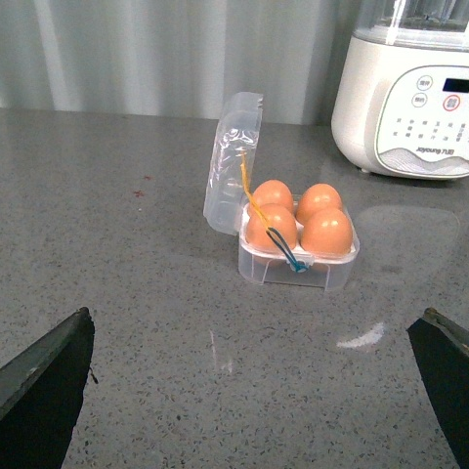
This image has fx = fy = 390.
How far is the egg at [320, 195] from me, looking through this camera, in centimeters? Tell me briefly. The depth is 34.9 cm.
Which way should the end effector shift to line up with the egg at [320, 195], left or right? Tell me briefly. Right, as far as I can tell.
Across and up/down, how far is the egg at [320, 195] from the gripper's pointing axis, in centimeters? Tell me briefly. Move the gripper 8.4 cm right and 7.0 cm down.
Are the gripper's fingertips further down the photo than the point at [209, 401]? No.
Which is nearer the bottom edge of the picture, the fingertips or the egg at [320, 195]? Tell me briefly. The fingertips are nearer the bottom of the picture than the egg at [320, 195].
